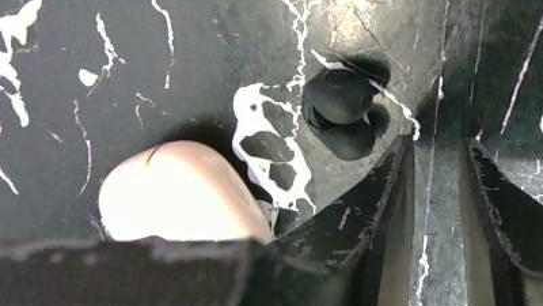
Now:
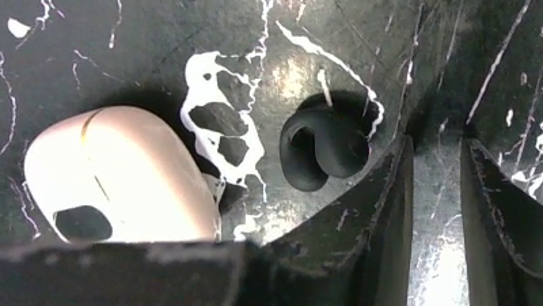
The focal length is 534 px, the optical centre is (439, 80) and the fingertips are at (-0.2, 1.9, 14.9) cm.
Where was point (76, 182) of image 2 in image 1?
[144, 211]
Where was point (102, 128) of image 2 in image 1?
[163, 161]
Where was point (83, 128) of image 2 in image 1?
[147, 162]
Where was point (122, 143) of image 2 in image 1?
[182, 174]
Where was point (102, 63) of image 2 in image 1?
[160, 103]
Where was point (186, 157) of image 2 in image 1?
[240, 185]
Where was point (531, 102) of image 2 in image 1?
out of view
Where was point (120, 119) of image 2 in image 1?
[179, 151]
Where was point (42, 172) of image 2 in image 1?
[113, 203]
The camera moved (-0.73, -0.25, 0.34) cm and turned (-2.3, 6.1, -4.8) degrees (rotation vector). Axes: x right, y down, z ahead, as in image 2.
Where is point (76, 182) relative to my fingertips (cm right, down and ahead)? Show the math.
Match in image 1: (144, 211)
Lens distortion: small
Without the rotation = (144, 211) rotated by (2.3, -6.1, 4.8) degrees = (58, 168)
Shift in x = 58 - 76 = -18 px
Pixels from centre = 58 - 439 = -381 px
Depth = (focal length * move right - pixels from centre * move ahead) / shift = (534 * (-0.73) - (-381) * 0.34) / (-18) = (-389.82 - (-129.54)) / (-18) = -260.28 / (-18) = 14.5 cm
Right of the camera = (x - centre x) * depth / focal length = (76 - 439) * 14.5 / 534 = -9.9 cm
Down from the camera = (y - centre y) * depth / focal length = (182 - 80) * 14.5 / 534 = 2.8 cm
Offset = (right, down, depth) - fingertips = (-9.9, 2.8, 14.5) - (-0.2, 1.9, 14.9) = (-9.7, 0.9, -0.4) cm
If I closed now, would that point be between the fingertips? no
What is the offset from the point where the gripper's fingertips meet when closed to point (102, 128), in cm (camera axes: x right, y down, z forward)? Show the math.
Match in image 1: (163, 161)
Lens distortion: small, but there's too little parallax to triangulate reliably
Depth: about 14.1 cm
Right of the camera = (x - centre x) * depth / focal length = (102 - 439) * 14.1 / 534 = -8.9 cm
Down from the camera = (y - centre y) * depth / focal length = (128 - 80) * 14.1 / 534 = 1.3 cm
Offset = (right, down, depth) - fingertips = (-8.9, 1.3, 14.1) - (-0.2, 1.9, 14.9) = (-8.7, -0.6, -0.8) cm
If I closed now, would that point be between the fingertips? no
